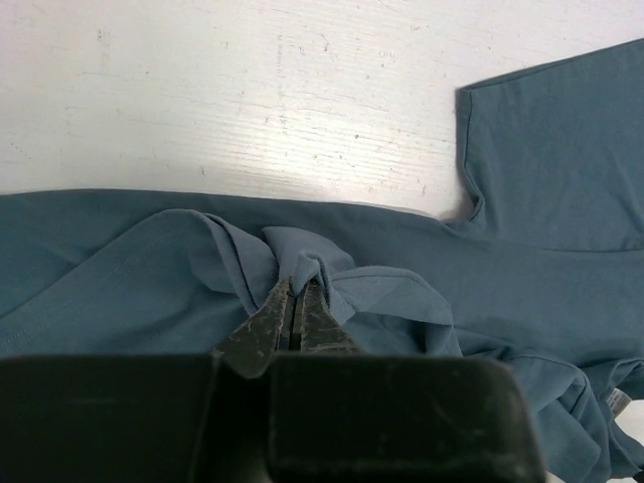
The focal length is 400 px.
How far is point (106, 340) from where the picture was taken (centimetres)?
Roughly 26.8 cm from the viewpoint.
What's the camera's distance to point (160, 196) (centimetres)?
Point (160, 196) sits about 26.1 cm away.
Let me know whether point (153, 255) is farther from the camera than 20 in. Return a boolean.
false
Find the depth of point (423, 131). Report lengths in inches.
Close to 11.8 in.
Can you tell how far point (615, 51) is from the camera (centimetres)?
Maybe 32.8 cm.
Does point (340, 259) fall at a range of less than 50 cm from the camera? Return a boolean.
true
